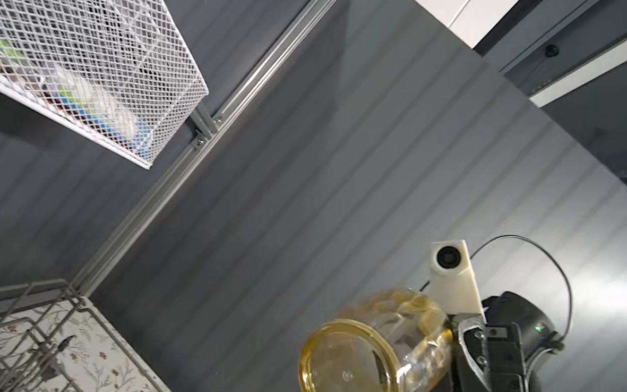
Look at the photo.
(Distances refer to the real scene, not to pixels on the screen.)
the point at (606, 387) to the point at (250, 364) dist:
70.9 cm
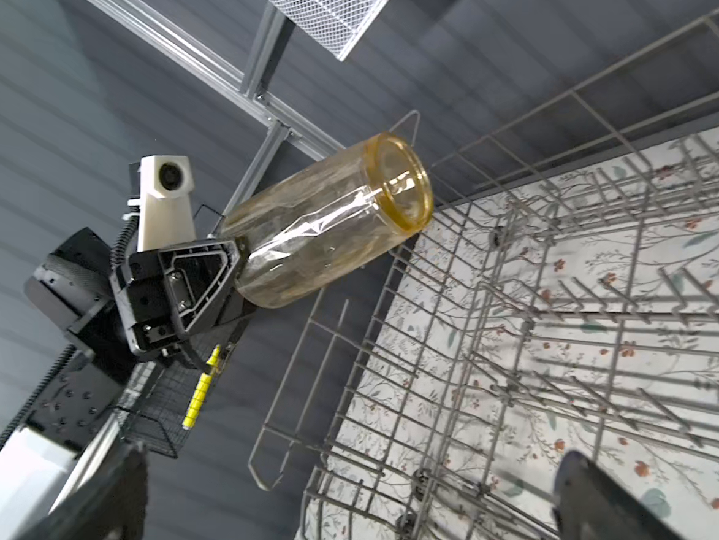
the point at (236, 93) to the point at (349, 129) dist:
24.4 cm
